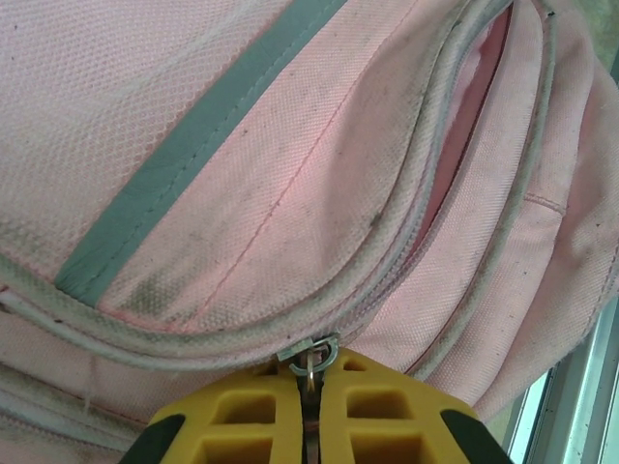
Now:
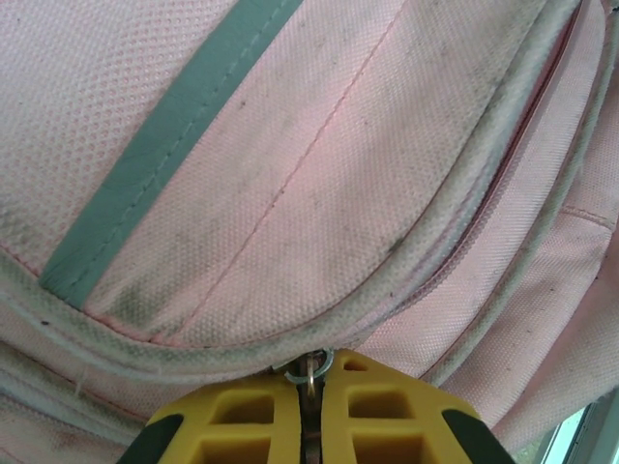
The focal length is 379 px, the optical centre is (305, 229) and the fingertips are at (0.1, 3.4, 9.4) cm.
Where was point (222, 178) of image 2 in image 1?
[229, 189]
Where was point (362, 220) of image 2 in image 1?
[345, 212]
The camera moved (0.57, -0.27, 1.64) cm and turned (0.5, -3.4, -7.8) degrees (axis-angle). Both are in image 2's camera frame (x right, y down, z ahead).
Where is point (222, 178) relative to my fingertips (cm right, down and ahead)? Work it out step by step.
In image 1: (229, 189)
Lens distortion: small
With the camera's turn undone = (229, 189) rotated by (-0.5, 3.4, 7.8) degrees = (258, 184)
Shift in x = 258 - 222 = 36 px
Pixels from centre = 258 - 305 = -47 px
Depth = (focal length * move right - pixels from centre * move ahead) / shift = (379 * 0.57 - (-47) * 1.64) / 36 = (216.03 - (-77.08)) / 36 = 293.11 / 36 = 8.1 cm
Right of the camera = (x - centre x) * depth / focal length = (222 - 305) * 8.1 / 379 = -1.8 cm
Down from the camera = (y - centre y) * depth / focal length = (178 - 229) * 8.1 / 379 = -1.1 cm
From the fingertips = (right, down, depth) - fingertips = (-1.8, -1.1, 8.1) - (0.1, 3.4, 9.4) = (-1.9, -4.5, -1.3) cm
Between the fingers? no
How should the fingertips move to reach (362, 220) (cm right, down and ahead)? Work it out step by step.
In image 1: (345, 212)
Lens distortion: small
With the camera's turn undone = (345, 212) rotated by (-0.5, 3.4, 7.8) degrees = (370, 222)
Shift in x = 370 - 362 = 8 px, too small to triangulate
Estimated depth ≈ 7.4 cm
Right of the camera = (x - centre x) * depth / focal length = (362 - 305) * 7.4 / 379 = 1.1 cm
Down from the camera = (y - centre y) * depth / focal length = (220 - 229) * 7.4 / 379 = -0.2 cm
From the fingertips = (right, down, depth) - fingertips = (1.1, -0.2, 7.4) - (0.1, 3.4, 9.4) = (1.0, -3.6, -2.0) cm
Between the fingers? no
